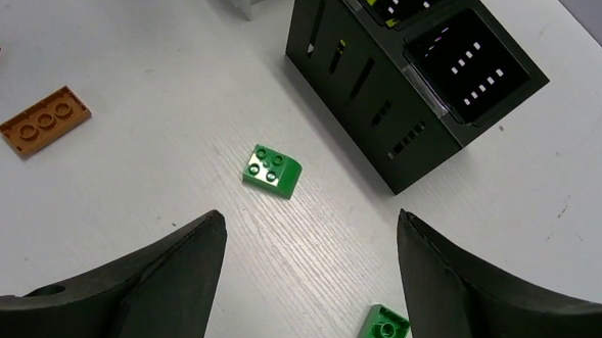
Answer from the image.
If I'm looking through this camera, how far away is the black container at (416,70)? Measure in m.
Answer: 0.287 meters or so.
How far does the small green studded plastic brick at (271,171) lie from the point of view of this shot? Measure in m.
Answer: The depth is 0.359 meters.
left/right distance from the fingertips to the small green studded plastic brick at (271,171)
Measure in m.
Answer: 0.045 meters left to line up with the small green studded plastic brick at (271,171).
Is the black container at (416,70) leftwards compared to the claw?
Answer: no
